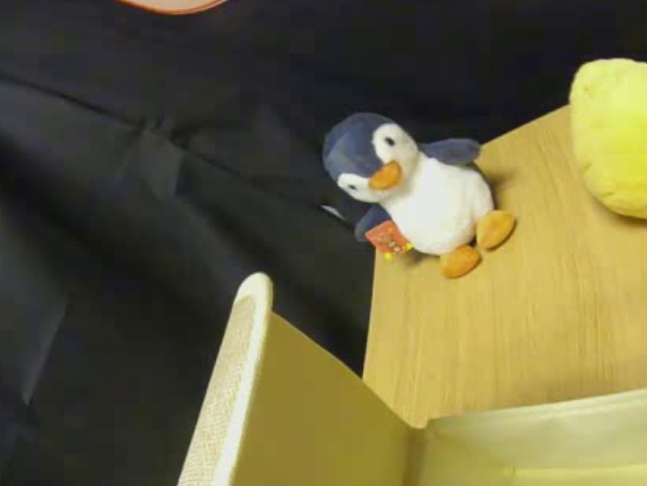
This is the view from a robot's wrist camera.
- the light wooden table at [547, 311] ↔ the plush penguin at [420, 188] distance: 19 centimetres.
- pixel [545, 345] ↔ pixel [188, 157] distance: 71 centimetres.
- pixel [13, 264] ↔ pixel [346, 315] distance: 68 centimetres.
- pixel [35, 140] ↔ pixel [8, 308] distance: 36 centimetres.
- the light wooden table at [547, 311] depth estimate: 48 centimetres.
